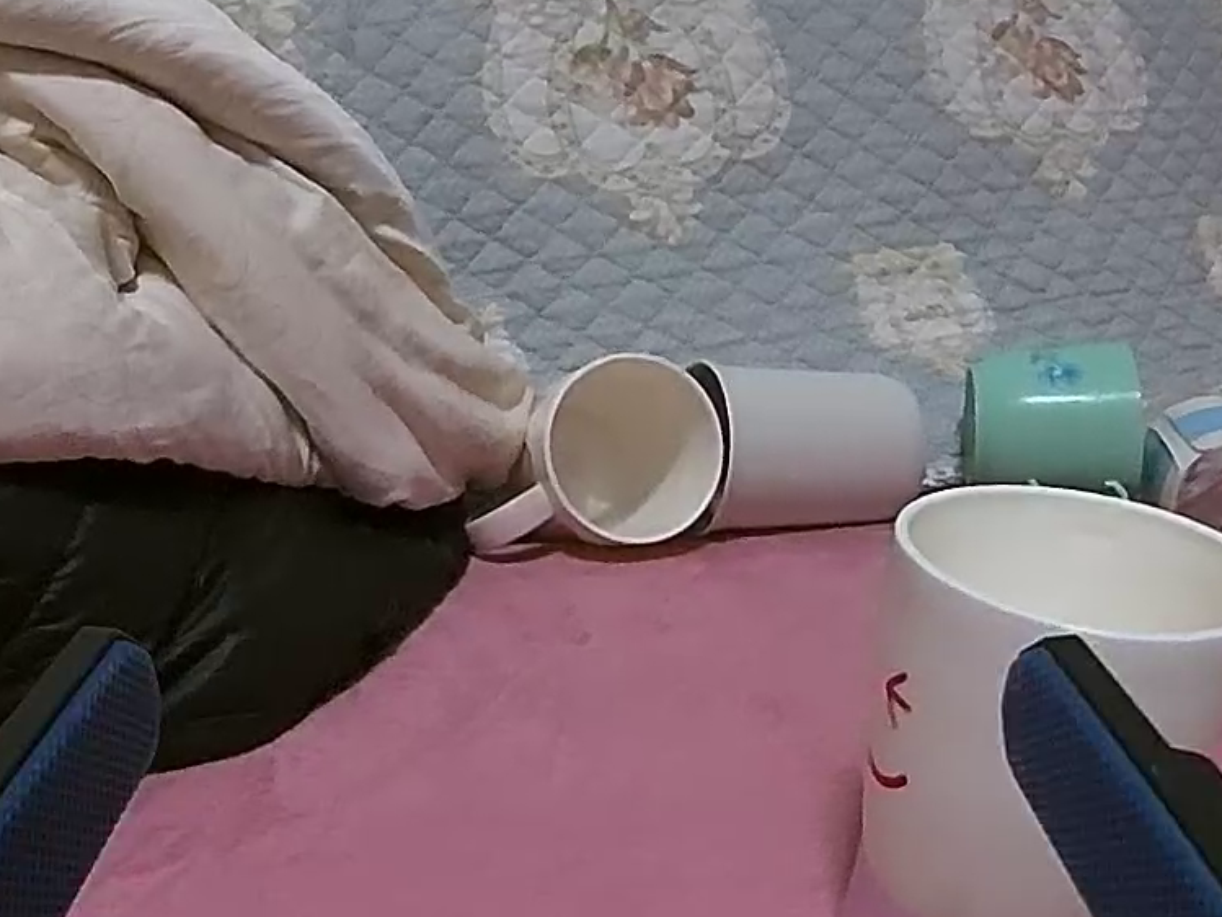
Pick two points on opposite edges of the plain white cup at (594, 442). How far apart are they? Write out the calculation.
Actual size ≈ 7.7 cm
Endpoints: (591, 362), (598, 543)
Size in pixels = √((598 - 591)² + (543 - 362)²) = 181 px
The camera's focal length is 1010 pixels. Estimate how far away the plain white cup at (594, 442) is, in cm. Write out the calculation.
Distance from the camera = focal length × actual size / size in pixels = 1010 × 7.7 / 181 = 43.0 cm
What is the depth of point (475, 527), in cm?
42.4
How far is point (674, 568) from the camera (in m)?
0.416
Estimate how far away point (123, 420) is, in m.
0.269
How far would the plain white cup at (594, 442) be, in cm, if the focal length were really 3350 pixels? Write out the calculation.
Distance from the camera = focal length × actual size / size in pixels = 3350 × 7.7 / 181 = 142.5 cm
